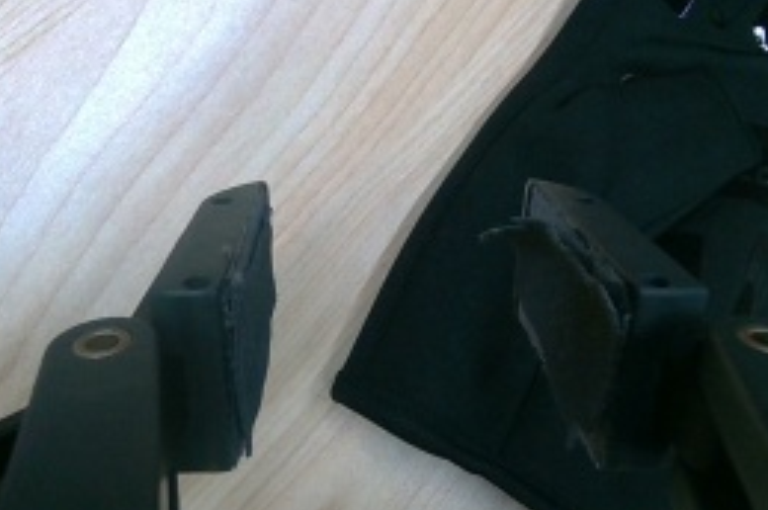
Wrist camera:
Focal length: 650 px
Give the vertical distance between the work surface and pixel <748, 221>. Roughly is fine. Its height is 19 millimeters.
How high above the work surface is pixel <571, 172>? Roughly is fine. It's 16 millimeters up.
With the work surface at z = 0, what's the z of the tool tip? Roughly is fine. The drop is 62 millimeters.
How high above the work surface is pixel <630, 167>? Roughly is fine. Its height is 16 millimeters.
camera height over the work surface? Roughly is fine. It's 166 millimeters up.
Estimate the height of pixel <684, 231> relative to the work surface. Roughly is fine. It's 17 millimeters up.
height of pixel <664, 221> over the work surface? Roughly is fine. It's 16 millimeters up.
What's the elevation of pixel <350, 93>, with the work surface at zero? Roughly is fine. Its height is 0 millimeters.
